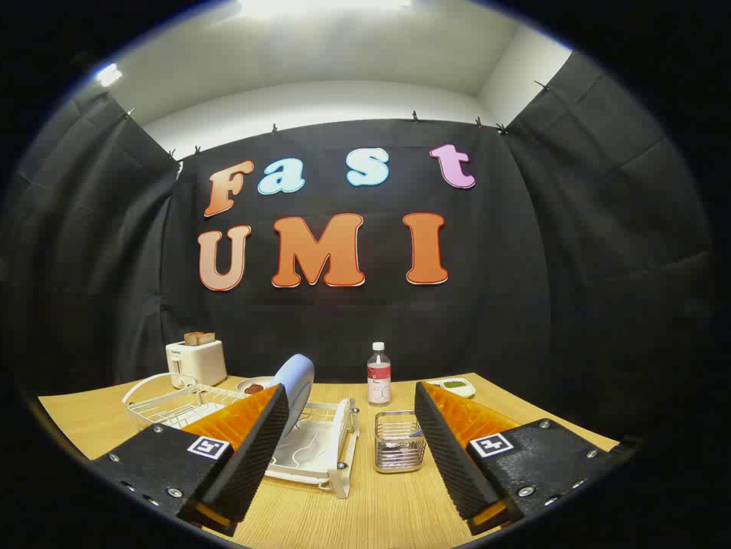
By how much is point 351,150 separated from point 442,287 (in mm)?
808

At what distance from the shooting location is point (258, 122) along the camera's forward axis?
3.822 ft

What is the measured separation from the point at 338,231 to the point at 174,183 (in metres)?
1.00

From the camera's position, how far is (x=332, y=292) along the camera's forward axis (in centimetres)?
88.9

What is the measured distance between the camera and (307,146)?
104.8cm

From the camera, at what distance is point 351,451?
320mm

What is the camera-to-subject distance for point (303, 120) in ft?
3.83

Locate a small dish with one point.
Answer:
[253, 386]

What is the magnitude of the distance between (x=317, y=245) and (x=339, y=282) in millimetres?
186

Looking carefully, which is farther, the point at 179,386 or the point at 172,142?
the point at 172,142

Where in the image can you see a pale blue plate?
(296, 386)

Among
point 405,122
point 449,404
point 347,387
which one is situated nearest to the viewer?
point 449,404

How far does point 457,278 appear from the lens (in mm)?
890

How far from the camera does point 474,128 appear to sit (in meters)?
1.08

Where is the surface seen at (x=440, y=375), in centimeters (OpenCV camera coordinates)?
(28.0, 41.8, 81.4)

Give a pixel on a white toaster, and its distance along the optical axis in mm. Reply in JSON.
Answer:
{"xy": [196, 361], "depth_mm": 526}

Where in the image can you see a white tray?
[454, 386]

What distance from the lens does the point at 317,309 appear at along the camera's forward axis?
87.7 cm

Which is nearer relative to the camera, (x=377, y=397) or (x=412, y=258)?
(x=377, y=397)

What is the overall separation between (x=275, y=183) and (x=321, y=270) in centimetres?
52.0

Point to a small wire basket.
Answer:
[399, 440]

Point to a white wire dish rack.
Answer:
(312, 446)

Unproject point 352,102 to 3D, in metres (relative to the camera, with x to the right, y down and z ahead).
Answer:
(-0.057, -1.262, 1.224)
